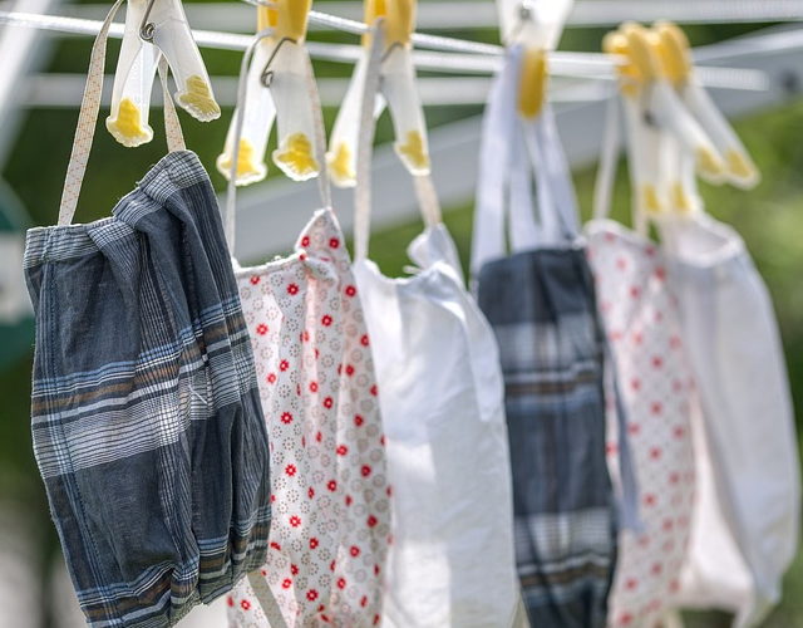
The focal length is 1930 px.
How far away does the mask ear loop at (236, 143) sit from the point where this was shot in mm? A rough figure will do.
658
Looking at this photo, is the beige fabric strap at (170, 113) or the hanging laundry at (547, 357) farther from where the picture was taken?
hanging laundry
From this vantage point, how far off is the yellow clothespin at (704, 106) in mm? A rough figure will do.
830
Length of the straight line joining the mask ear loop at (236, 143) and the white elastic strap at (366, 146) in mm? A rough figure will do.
59
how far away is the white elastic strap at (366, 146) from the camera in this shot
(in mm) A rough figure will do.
698
